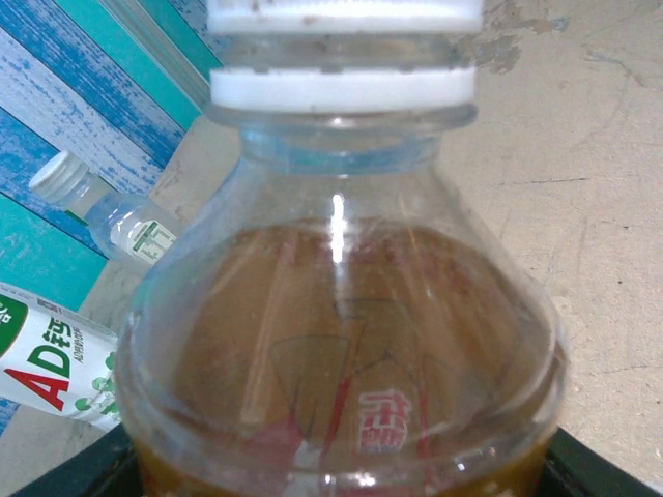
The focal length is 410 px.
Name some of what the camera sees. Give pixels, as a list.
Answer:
- amber bottle (342, 343)

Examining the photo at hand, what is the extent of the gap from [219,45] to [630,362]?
74.2 cm

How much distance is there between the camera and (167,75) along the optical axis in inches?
28.71

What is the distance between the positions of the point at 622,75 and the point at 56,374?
0.426m

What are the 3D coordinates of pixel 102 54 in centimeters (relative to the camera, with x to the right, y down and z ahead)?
(-36.7, -30.9, 63.4)

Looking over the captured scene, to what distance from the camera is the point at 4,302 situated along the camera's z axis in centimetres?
24.1

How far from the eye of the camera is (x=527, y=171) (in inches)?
10.56

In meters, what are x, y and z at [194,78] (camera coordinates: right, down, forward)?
(-0.256, -0.314, 0.739)

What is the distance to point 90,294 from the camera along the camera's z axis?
0.531 meters

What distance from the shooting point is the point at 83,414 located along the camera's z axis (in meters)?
0.279

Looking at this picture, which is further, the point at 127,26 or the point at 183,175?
the point at 127,26

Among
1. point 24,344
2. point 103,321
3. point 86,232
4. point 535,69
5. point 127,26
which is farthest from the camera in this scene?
point 127,26

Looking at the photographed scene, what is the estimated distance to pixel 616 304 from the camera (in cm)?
19.3

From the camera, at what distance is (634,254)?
202 mm

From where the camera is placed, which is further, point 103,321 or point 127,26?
point 127,26

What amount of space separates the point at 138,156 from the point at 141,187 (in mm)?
52

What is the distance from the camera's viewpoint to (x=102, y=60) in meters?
0.633

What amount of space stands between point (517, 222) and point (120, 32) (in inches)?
28.22
